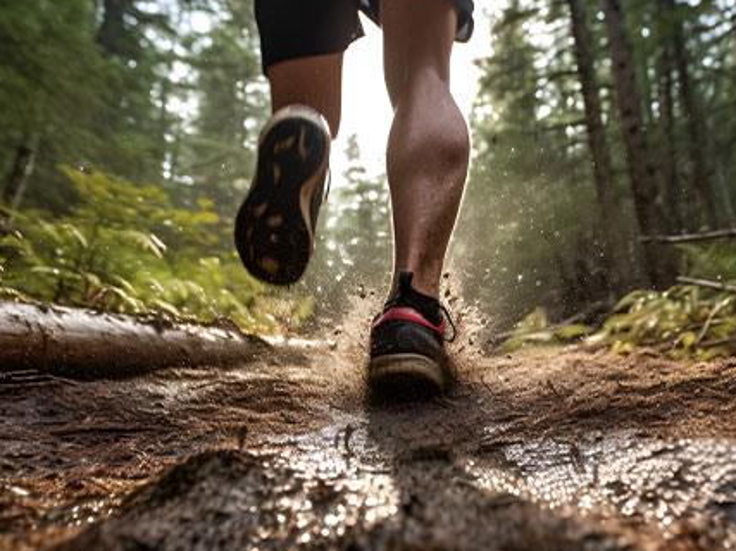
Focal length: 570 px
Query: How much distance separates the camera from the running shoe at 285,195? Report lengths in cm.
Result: roughly 88.5 cm
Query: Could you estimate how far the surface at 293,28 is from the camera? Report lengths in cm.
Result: roughly 100.6 cm
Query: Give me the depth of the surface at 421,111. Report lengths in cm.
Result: roughly 89.5 cm
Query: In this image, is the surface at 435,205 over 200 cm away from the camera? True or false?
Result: false
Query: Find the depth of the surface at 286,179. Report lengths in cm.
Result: roughly 88.9 cm
